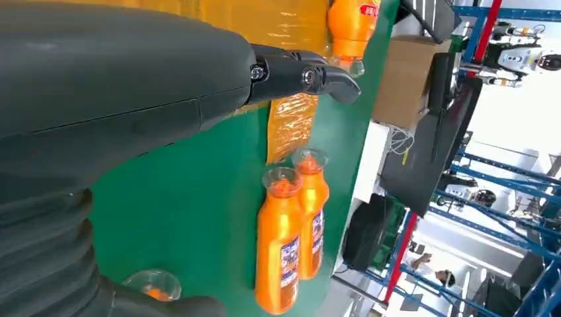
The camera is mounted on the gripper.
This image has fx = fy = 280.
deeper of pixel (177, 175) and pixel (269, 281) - pixel (269, 281)
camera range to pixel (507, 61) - 336.6 centimeters
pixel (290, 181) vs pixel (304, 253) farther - pixel (304, 253)
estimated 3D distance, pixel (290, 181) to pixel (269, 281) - 18.2 centimeters
